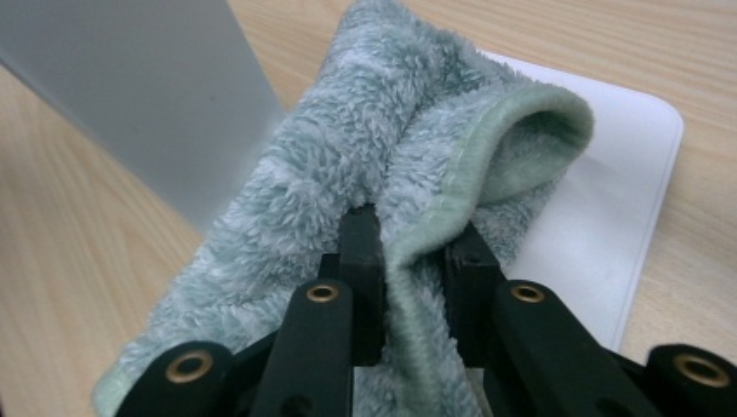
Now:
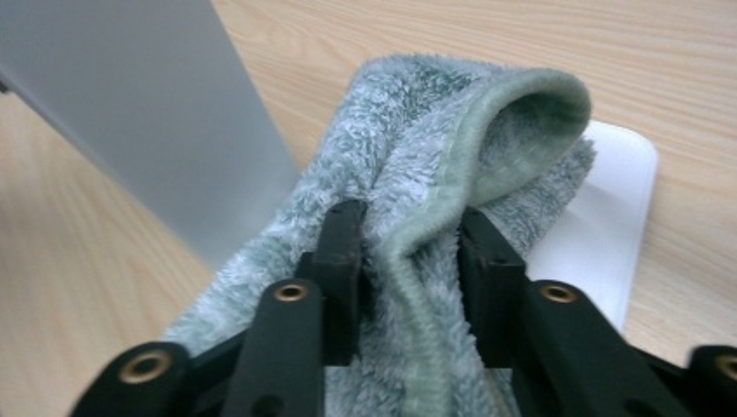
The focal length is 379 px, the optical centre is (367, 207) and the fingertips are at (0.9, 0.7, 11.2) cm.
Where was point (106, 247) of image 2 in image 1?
[98, 211]
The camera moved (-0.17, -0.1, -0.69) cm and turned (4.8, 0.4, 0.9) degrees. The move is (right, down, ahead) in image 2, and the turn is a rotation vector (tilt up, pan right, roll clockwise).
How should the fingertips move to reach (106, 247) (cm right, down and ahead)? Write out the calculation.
In image 1: (98, 211)
Lens distortion: small
With the camera's turn undone = (98, 211) rotated by (-4.8, -0.4, -0.9) degrees = (93, 247)
Shift in x = 93 - 106 = -13 px
Pixels from centre = 93 - 367 = -274 px
Depth = (focal length * move right - pixels from centre * move ahead) / shift = (379 * (-0.17) - (-274) * (-0.69)) / (-13) = (-64.43 - 189.06) / (-13) = -253.49 / (-13) = 19.5 cm
Right of the camera ~ -13.6 cm
Down from the camera ~ 2.1 cm
From the fingertips = (right, down, depth) - fingertips = (-13.6, 2.1, 19.5) - (0.9, 0.7, 11.2) = (-14.5, 1.4, 8.3) cm
Between the fingers? no
